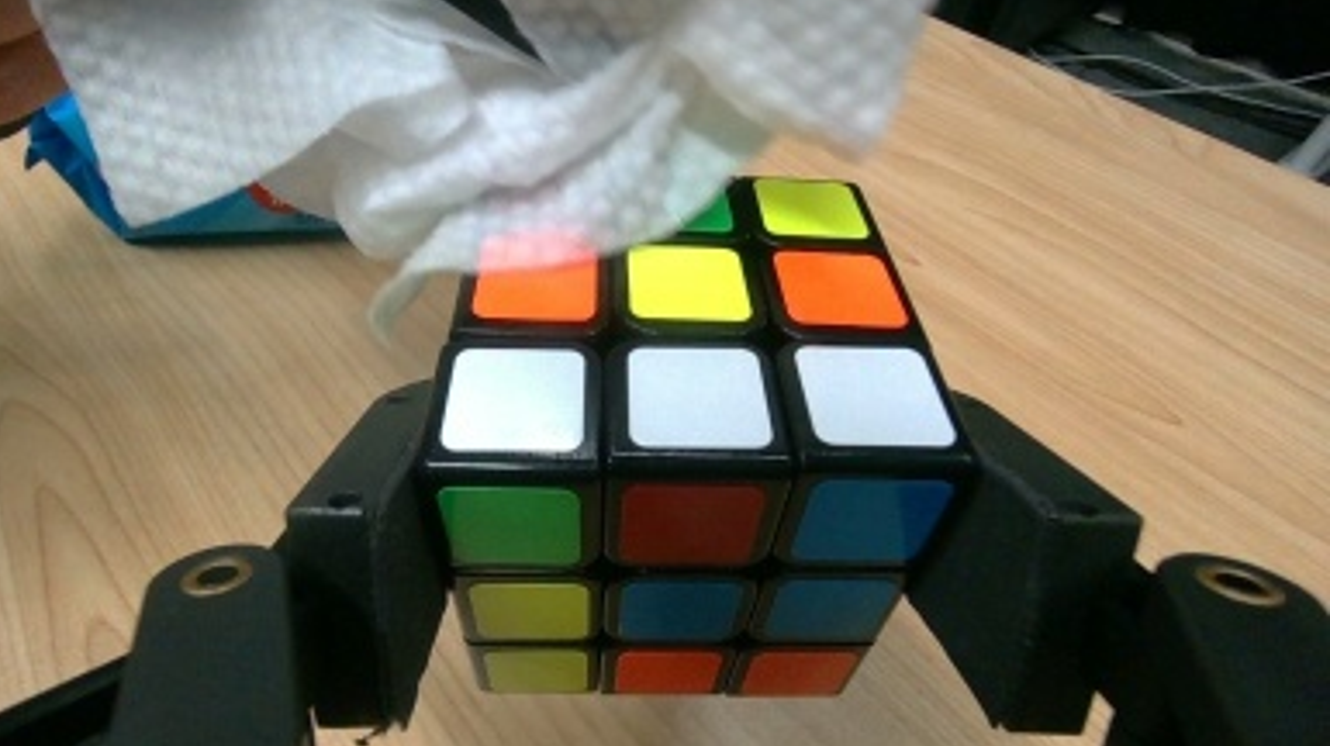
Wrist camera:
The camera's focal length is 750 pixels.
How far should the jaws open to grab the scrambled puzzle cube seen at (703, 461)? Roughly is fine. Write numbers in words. five centimetres
